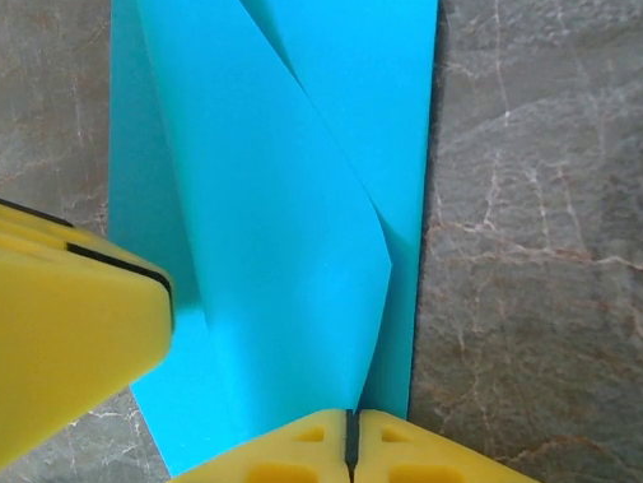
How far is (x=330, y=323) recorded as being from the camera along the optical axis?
93mm

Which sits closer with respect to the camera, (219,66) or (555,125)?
(555,125)

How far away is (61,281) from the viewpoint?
0.078 meters

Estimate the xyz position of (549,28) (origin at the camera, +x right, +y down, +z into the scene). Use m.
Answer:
(0.033, -0.031, 0.070)

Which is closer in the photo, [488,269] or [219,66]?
[488,269]

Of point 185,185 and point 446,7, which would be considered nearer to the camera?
point 446,7

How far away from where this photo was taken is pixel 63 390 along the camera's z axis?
0.260 ft

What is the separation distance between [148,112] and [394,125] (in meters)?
0.070

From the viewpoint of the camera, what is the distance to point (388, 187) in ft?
0.282

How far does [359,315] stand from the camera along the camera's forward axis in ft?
0.295

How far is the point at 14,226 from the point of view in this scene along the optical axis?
99mm

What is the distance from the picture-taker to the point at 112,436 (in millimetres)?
147

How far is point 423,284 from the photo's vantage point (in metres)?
0.085

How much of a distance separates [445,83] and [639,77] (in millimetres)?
28

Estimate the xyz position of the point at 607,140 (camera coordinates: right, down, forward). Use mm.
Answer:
(40, -14, 67)

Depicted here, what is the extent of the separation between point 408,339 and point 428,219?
2.1 centimetres

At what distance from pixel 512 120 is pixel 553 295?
0.089ft

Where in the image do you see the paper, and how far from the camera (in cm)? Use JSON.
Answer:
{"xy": [276, 200], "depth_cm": 9.8}
